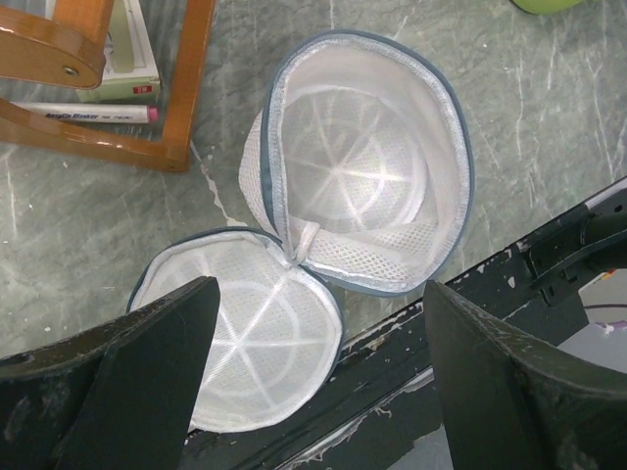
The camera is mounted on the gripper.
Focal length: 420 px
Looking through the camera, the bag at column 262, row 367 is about 0.317 m away.
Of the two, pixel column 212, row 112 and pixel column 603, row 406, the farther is pixel column 212, row 112.
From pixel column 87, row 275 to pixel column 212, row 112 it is 0.163 m.
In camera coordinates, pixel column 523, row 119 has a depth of 0.469 m.
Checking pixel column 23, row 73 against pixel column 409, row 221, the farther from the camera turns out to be pixel column 409, row 221.
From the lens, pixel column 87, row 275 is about 0.324 m away.
